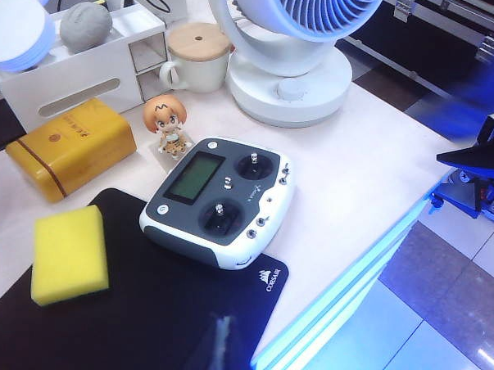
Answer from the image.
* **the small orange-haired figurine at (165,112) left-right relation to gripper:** Left.
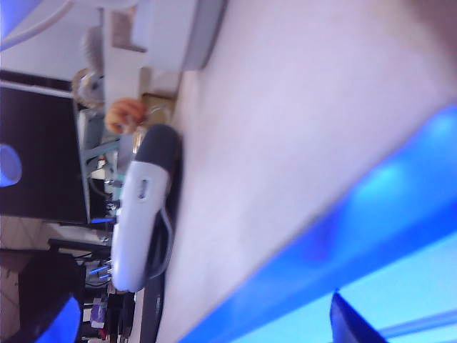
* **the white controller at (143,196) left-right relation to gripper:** Left.
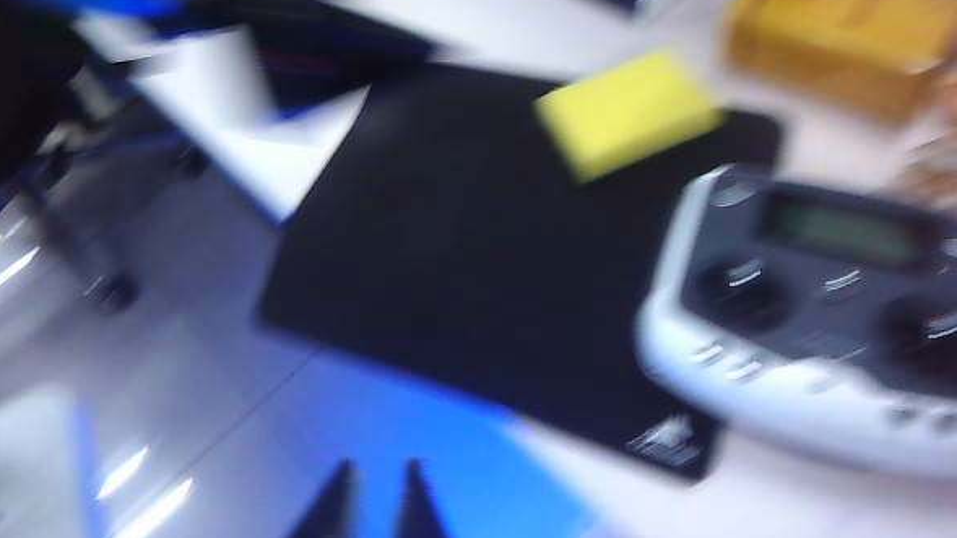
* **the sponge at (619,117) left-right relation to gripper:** Right.
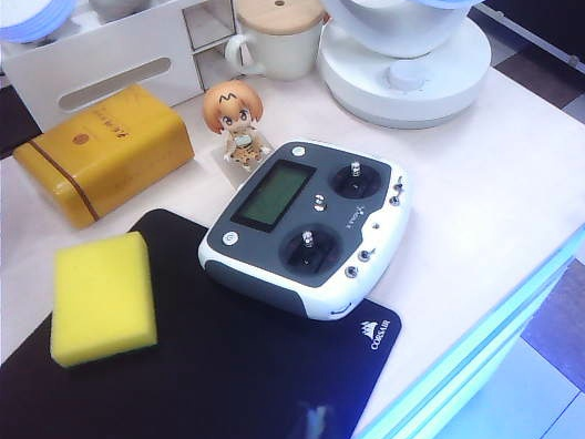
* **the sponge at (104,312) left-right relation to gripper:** Left.
